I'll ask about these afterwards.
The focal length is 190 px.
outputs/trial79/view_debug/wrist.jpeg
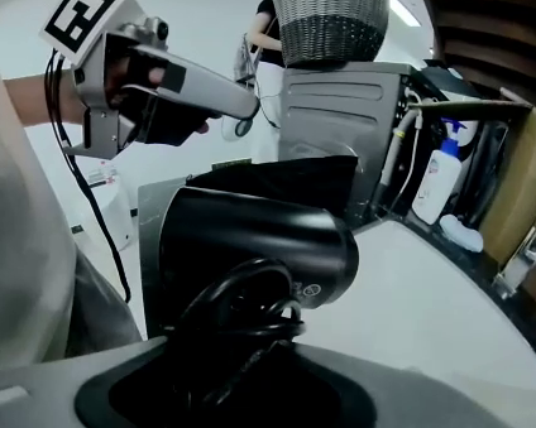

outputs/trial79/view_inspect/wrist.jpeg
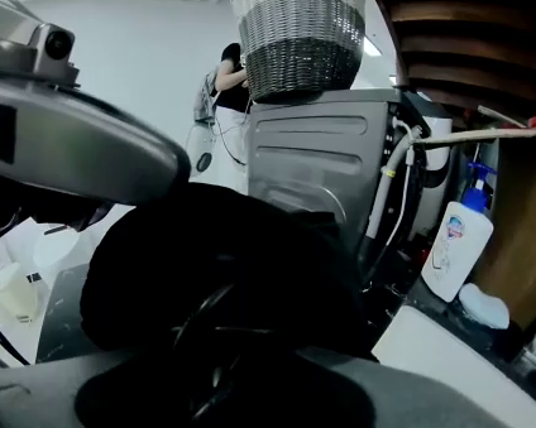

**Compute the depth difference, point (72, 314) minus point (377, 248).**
-204 millimetres.

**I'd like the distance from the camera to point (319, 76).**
479 millimetres.

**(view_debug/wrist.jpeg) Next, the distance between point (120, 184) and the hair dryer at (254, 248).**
1726 millimetres.

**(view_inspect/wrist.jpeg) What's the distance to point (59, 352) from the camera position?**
74 millimetres.

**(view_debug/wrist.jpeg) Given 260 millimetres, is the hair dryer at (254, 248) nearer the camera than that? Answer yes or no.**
Yes.

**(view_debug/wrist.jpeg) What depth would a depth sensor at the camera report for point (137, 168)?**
1580 millimetres.

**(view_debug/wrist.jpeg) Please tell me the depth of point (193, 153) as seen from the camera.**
1858 millimetres.

